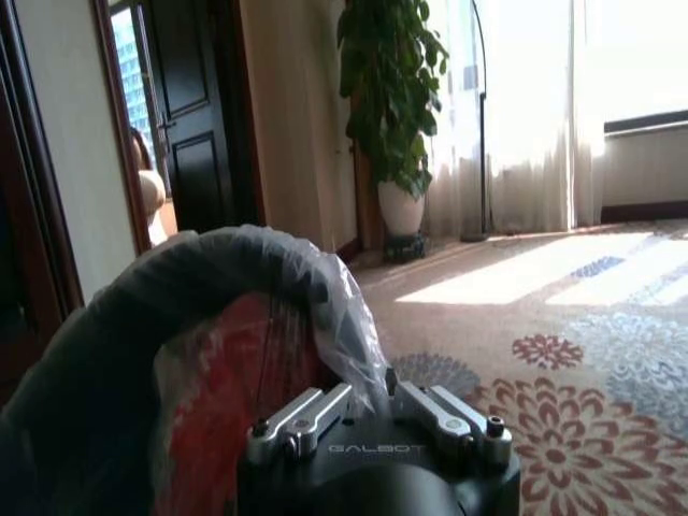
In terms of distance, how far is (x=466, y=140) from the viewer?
107.33 inches

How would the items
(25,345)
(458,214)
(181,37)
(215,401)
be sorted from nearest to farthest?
(215,401) < (25,345) < (181,37) < (458,214)

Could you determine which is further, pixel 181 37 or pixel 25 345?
pixel 181 37

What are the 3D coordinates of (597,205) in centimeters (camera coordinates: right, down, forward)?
(178.6, -32.2, 247.1)

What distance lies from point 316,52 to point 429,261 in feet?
4.174

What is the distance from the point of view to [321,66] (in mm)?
2349

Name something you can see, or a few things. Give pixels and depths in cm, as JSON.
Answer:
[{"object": "trash bin", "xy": [204, 355], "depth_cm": 19.2}]

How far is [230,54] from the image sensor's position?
223.8 centimetres

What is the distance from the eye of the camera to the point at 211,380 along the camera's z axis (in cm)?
18.6

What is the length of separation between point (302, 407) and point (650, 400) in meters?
1.134

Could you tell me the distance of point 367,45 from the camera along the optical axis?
2.093 metres

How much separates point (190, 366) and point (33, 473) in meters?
0.081

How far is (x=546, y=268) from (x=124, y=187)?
81.77 inches

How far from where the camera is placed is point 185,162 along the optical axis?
2582 millimetres

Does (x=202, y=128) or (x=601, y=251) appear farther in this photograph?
(x=202, y=128)

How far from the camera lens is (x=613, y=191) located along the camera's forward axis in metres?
2.485

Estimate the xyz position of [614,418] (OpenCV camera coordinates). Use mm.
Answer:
(673, 288, 871)

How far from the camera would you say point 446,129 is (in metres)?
2.776
